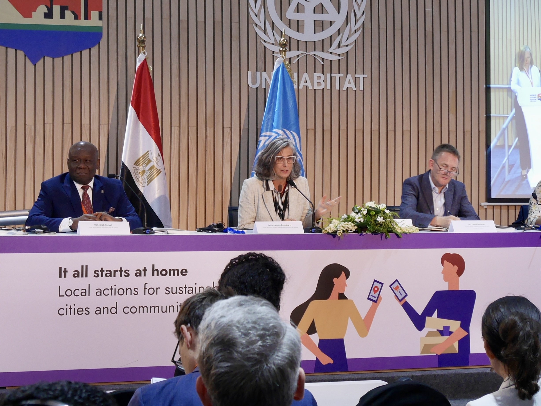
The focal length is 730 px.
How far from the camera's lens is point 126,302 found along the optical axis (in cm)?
351

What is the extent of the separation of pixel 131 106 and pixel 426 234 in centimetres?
272

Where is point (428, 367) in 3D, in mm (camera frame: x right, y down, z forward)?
(835, 874, 3992)

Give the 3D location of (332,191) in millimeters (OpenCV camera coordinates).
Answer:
(546, -99, 6500)

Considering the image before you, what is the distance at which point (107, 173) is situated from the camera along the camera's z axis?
19.4ft

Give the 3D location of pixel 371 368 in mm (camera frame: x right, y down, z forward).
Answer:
(520, 863, 3863)

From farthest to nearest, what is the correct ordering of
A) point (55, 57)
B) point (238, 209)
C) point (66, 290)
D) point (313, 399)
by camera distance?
point (55, 57) → point (238, 209) → point (66, 290) → point (313, 399)

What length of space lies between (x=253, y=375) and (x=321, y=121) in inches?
209

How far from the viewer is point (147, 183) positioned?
224 inches

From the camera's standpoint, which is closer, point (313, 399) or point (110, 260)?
point (313, 399)

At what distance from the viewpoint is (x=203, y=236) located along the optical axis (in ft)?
11.9

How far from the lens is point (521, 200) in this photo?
6.79 metres

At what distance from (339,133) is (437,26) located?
133 cm

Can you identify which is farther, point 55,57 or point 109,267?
point 55,57

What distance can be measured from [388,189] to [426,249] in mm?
2697

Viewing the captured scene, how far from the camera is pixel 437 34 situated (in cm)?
669

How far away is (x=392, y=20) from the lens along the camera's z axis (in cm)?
660

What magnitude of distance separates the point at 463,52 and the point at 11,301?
16.1 feet

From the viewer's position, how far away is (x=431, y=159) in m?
4.86

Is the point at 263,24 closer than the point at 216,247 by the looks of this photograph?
No

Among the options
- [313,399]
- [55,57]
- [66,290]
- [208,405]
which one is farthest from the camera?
[55,57]

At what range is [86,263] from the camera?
3449 mm

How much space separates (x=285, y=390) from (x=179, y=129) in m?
4.97
